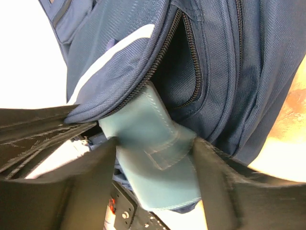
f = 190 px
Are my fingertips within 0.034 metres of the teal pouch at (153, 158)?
yes
